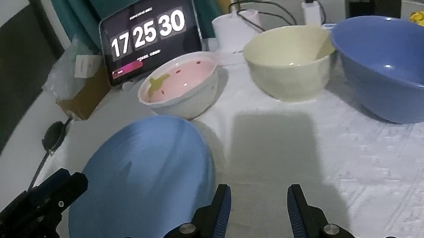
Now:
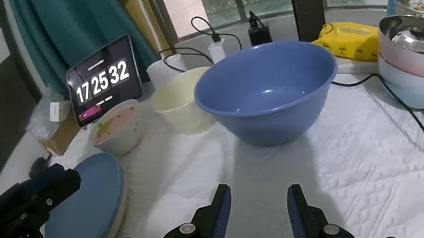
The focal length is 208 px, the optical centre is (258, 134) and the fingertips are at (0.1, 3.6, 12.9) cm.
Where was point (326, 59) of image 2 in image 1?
out of view
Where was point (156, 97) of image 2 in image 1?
[245, 50]
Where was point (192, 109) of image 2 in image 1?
[319, 68]
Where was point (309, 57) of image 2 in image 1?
out of view
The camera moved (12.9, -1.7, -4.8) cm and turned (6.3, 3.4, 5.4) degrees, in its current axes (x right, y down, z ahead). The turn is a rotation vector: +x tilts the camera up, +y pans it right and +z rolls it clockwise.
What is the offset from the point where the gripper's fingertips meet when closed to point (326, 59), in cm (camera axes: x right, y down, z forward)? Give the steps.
Match in image 1: out of view, so can't triangulate
Depth by eye: about 21.9 cm
Right of the camera: about 7.8 cm
Down from the camera: about -8.6 cm
From the fingertips = (right, down, depth) - fingertips = (7.8, -8.6, 21.9) - (0.1, 3.6, 12.9) = (7.7, -12.2, 9.0) cm
Between the fingers? no
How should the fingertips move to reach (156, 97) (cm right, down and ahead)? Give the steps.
Match in image 1: (245, 50)
Lens distortion: too large to triangulate
Depth by eye: about 30.5 cm
Right of the camera: about -16.6 cm
Down from the camera: about -6.1 cm
From the fingertips = (right, down, depth) - fingertips = (-16.6, -6.1, 30.5) - (0.1, 3.6, 12.9) = (-16.7, -9.7, 17.6) cm
Between the fingers? no
